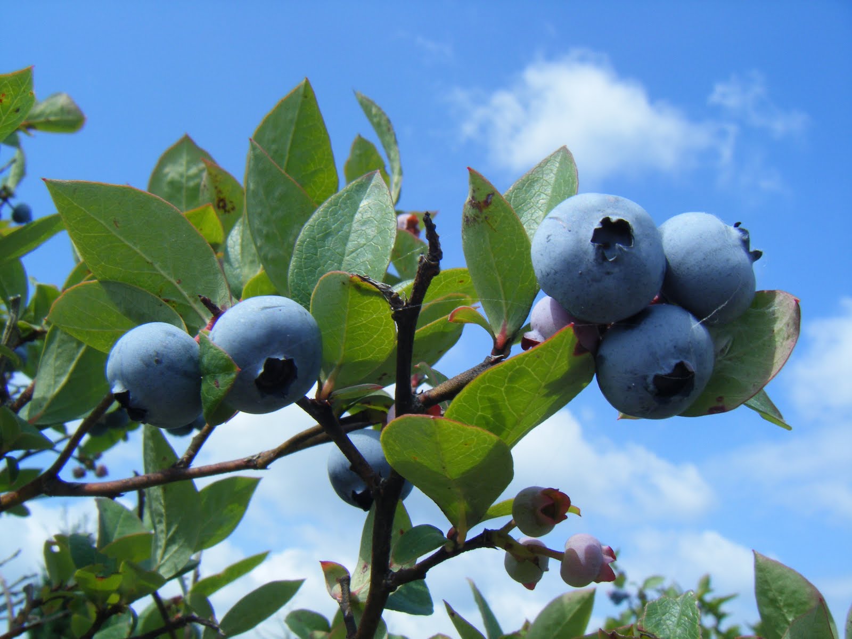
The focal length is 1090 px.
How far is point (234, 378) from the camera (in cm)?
12.9
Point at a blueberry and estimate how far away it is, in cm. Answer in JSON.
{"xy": [598, 256], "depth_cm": 12.9}
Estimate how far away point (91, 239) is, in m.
0.15
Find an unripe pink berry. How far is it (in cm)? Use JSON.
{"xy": [586, 562], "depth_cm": 14.8}
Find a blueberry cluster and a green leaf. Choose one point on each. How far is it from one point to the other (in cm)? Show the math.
Blueberry cluster: pixel (641, 296), depth: about 13.0 cm
Green leaf: pixel (142, 245), depth: about 14.8 cm
Offset across the image: about 6.4 cm
Depth offset = 14.8 - 13.0 = 1.8 cm
Distance = sqrt(offset across the image^2 + depth offset^2) = sqrt(6.4^2 + 1.8^2) = 6.6 cm
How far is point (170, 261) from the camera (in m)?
0.15
